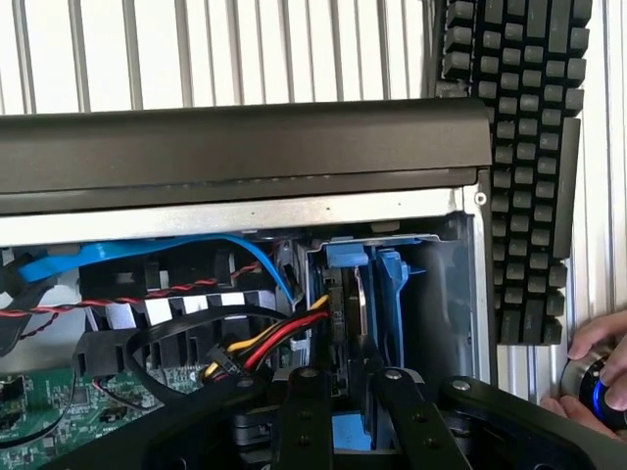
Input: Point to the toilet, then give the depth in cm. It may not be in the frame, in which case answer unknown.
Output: unknown
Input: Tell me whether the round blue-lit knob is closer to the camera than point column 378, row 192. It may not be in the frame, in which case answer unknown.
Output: No.
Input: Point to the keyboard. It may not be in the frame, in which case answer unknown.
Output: column 519, row 165
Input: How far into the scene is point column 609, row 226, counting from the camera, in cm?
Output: 34.9 cm.
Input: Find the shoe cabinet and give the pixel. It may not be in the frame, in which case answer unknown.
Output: unknown
